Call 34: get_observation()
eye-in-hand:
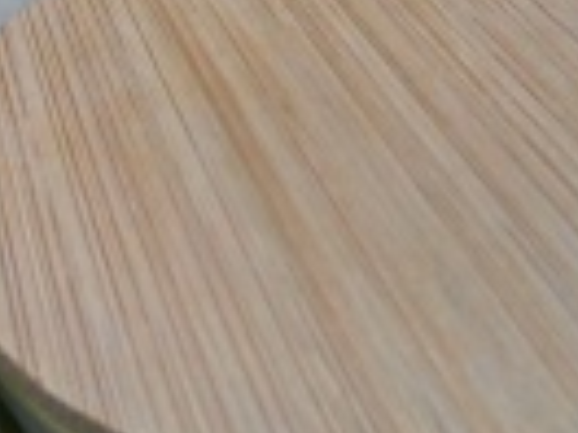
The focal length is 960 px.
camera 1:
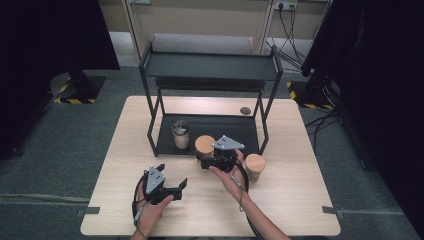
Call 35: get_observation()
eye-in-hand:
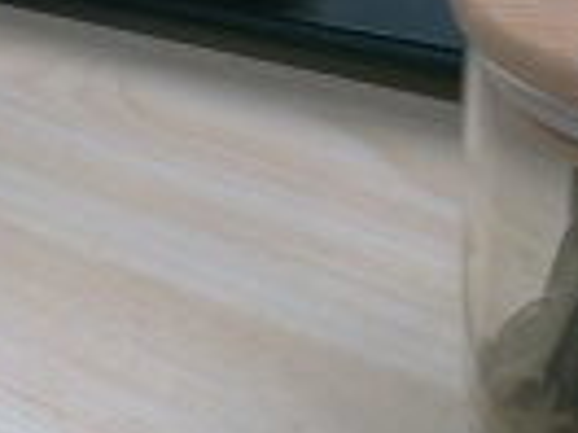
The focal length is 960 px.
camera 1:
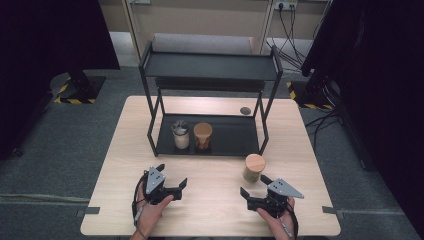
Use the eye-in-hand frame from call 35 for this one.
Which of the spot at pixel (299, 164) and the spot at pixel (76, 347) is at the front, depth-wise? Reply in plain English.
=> It's the spot at pixel (76, 347).
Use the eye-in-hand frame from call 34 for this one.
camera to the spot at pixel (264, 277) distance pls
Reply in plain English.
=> Close to 64 millimeters.
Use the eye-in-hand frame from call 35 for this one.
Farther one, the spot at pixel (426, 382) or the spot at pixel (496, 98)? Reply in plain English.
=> The spot at pixel (426, 382) is more distant.
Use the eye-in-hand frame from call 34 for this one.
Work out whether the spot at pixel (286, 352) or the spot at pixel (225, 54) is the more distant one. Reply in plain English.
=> It's the spot at pixel (225, 54).
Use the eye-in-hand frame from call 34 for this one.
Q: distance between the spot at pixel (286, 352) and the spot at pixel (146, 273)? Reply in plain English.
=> About 11 millimeters, straight-line.
